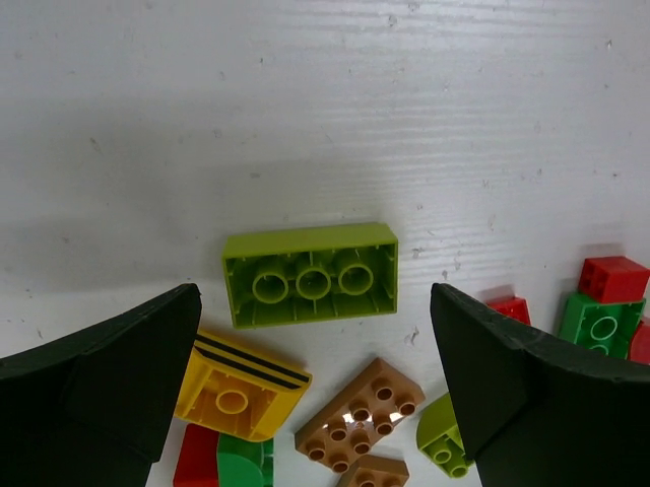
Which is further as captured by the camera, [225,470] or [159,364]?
[225,470]

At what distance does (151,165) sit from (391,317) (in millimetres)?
119

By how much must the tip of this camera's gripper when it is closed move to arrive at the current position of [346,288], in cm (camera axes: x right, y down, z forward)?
(1.3, -0.1, 0.1)

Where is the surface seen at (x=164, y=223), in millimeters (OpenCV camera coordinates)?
(-64, -10, 155)

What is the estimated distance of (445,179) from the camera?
16.1 cm

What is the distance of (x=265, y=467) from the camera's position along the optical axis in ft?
0.59

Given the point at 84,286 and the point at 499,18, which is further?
the point at 84,286

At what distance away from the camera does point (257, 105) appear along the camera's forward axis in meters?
0.14

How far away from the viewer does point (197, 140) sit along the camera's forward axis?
0.474 ft

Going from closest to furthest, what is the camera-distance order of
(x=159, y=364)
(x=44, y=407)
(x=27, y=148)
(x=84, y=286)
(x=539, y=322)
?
(x=44, y=407)
(x=159, y=364)
(x=27, y=148)
(x=84, y=286)
(x=539, y=322)

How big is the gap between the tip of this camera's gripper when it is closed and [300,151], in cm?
5.3

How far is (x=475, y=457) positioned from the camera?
0.11 metres

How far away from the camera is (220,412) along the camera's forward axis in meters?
0.17

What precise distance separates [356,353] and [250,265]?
7.4 cm

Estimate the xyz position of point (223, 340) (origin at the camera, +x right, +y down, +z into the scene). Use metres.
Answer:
(-0.046, 0.040, 0.174)

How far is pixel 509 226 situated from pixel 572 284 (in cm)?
4.9

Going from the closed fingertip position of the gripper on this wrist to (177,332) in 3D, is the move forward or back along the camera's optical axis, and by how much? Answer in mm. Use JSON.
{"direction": "back", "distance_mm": 18}

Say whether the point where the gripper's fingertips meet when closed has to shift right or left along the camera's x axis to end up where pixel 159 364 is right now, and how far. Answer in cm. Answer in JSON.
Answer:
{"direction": "left", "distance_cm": 4.4}

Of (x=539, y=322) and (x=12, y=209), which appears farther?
(x=539, y=322)

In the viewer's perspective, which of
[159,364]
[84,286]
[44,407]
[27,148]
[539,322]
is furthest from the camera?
[539,322]

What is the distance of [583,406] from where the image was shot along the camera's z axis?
61mm

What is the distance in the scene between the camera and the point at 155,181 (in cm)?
14.9

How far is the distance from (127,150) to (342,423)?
0.15m

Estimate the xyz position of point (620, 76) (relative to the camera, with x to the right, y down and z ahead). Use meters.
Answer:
(0.113, -0.067, 0.152)

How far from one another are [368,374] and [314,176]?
0.10m

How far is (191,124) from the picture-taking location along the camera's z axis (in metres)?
0.14

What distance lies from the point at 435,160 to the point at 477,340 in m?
0.08
